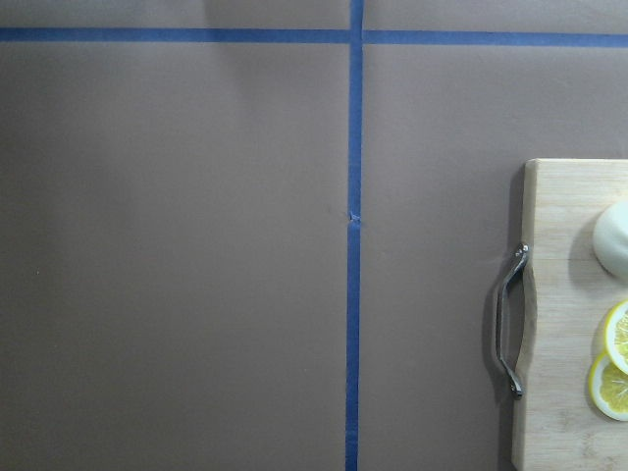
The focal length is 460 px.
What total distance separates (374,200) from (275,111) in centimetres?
9.9

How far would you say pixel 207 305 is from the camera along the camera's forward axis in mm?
344

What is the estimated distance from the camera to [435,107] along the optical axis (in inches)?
13.31

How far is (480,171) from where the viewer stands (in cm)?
34.2

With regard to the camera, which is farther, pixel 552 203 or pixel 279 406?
pixel 279 406

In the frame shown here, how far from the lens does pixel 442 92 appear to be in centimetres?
33.7

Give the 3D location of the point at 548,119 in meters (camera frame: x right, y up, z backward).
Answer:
(0.174, 0.089, -0.340)

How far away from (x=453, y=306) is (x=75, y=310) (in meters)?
0.29

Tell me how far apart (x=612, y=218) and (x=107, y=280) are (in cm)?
36.3

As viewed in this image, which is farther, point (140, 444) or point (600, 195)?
point (140, 444)

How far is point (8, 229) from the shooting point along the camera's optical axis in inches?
13.27

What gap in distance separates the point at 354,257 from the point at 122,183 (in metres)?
0.18

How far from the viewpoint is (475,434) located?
13.96 inches

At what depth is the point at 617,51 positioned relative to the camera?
33.8 centimetres

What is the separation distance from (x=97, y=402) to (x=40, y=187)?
0.17 meters

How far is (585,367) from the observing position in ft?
1.10

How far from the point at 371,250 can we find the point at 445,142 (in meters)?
0.10

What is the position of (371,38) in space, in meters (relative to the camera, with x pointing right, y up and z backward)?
(0.042, 0.146, -0.334)

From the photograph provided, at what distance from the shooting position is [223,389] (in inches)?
13.72

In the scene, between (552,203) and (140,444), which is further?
(140,444)

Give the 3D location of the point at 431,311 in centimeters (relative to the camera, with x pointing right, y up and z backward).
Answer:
(8.9, -5.6, -34.8)
